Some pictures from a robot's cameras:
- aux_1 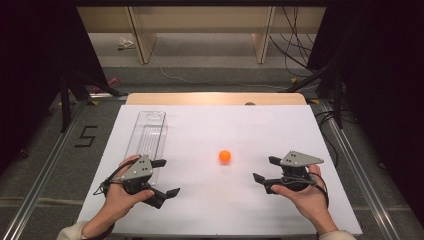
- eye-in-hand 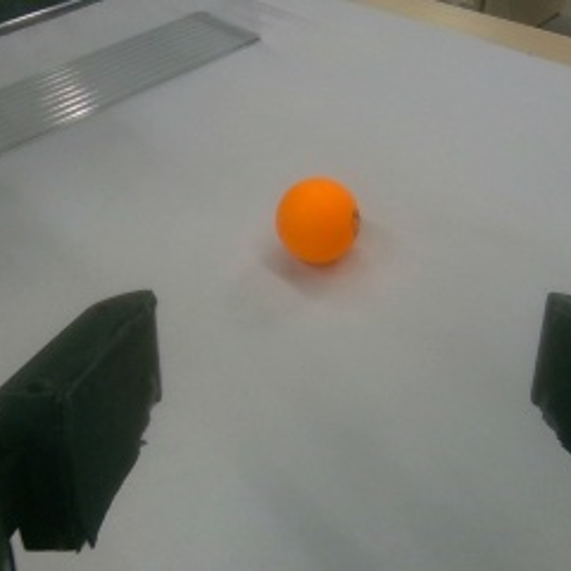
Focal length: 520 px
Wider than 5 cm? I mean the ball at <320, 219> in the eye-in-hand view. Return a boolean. False
